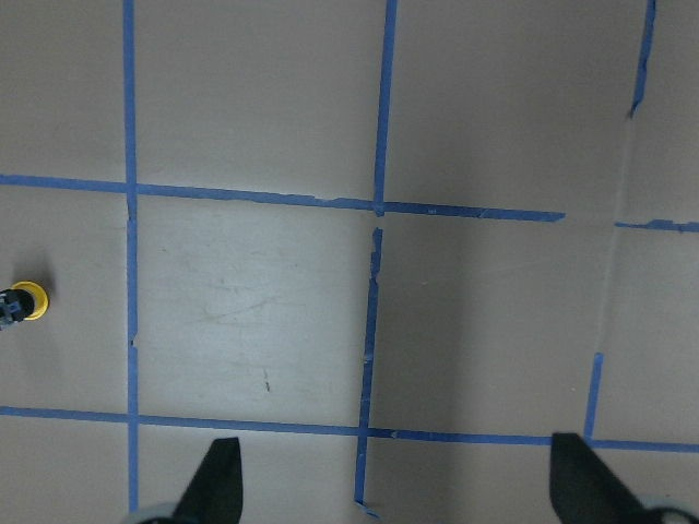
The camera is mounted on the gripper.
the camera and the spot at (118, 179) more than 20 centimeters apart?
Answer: yes
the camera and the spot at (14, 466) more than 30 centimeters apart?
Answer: yes
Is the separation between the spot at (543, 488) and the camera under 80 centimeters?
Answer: yes
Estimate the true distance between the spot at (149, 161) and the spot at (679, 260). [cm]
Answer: 53.2 centimeters
